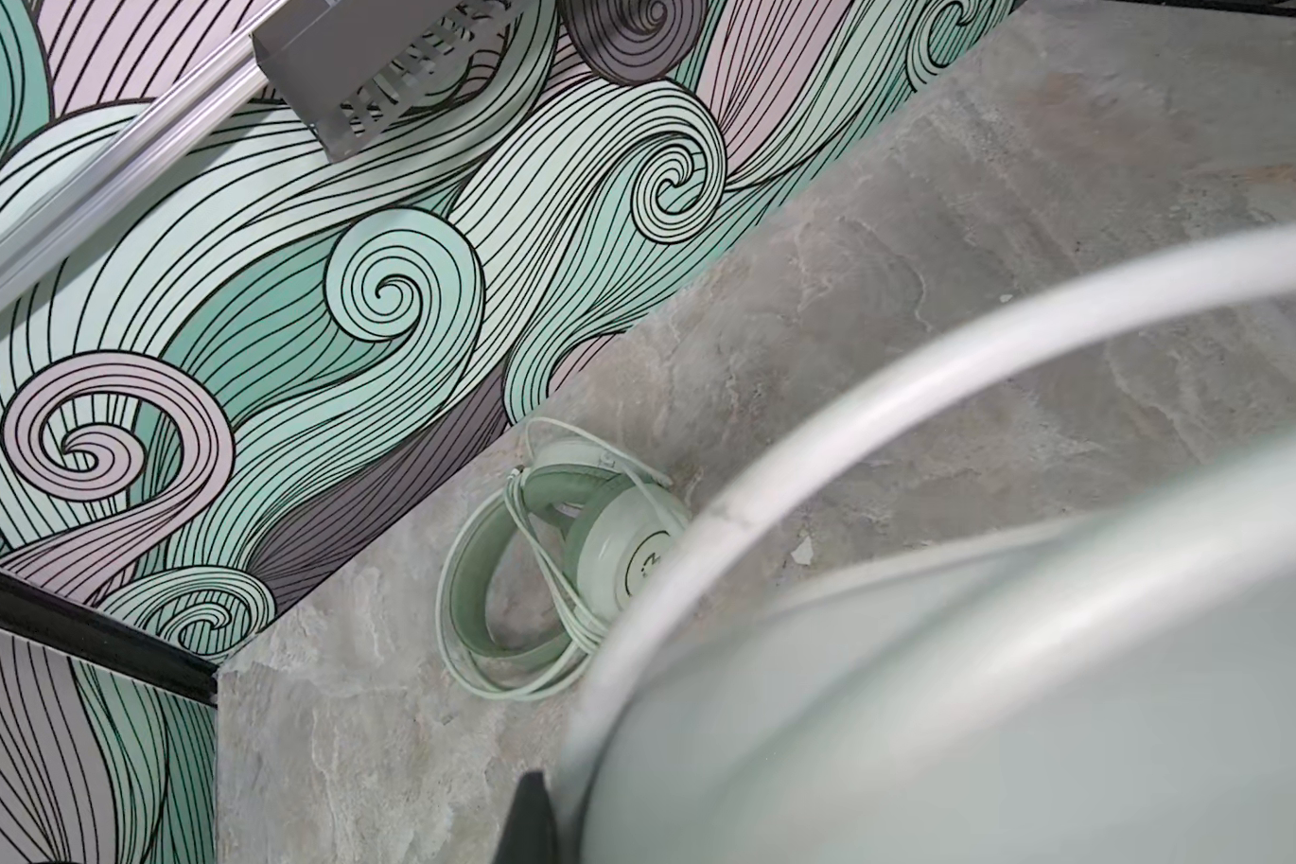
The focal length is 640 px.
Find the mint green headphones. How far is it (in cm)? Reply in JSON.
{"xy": [586, 487], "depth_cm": 47.0}
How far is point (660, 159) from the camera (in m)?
0.632
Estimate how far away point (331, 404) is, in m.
0.637
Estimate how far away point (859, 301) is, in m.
0.564
